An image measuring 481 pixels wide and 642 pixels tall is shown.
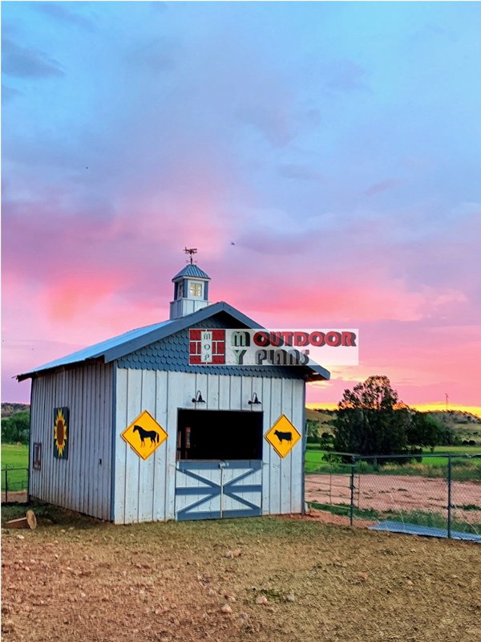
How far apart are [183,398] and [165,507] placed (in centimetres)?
218

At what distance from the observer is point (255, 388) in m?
15.2

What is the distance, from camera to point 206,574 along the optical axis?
9.29 m

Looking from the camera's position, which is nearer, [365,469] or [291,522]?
[291,522]

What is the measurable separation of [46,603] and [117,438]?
18.4ft

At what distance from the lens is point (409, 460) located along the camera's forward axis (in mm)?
35969

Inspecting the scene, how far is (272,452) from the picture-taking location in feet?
50.4

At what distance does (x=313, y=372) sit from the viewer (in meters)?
15.7

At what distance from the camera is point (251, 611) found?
755cm

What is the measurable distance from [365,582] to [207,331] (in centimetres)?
700

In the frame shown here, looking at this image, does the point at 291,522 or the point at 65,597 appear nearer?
the point at 65,597

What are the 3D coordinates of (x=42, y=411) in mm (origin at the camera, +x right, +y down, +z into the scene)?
(-5028, 2285, 17766)

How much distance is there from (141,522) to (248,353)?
414cm

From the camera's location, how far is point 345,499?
22906mm

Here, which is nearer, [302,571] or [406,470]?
[302,571]

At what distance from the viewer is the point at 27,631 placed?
6902mm

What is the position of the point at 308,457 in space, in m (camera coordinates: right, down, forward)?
(5.10, 10.24, 52.81)

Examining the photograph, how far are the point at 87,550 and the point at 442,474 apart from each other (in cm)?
2390

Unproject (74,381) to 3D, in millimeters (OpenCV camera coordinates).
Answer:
(-3664, 1339, 15516)

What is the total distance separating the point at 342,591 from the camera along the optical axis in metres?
8.38

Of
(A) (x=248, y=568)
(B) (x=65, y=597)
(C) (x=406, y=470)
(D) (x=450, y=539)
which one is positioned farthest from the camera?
(C) (x=406, y=470)

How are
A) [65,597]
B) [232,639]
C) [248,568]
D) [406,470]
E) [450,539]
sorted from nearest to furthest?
[232,639]
[65,597]
[248,568]
[450,539]
[406,470]

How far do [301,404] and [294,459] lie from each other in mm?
1244
